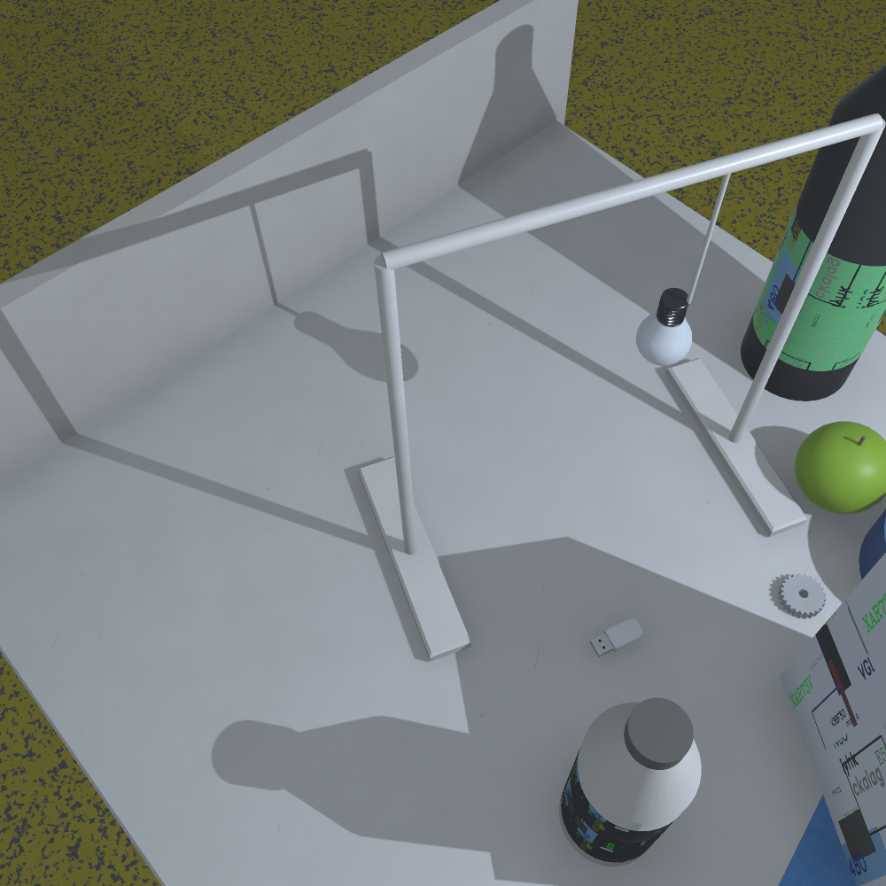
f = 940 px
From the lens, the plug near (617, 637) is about 64.4 centimetres away.
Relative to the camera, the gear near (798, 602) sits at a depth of 65.5 centimetres.
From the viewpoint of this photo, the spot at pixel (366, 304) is 82.0 centimetres away.
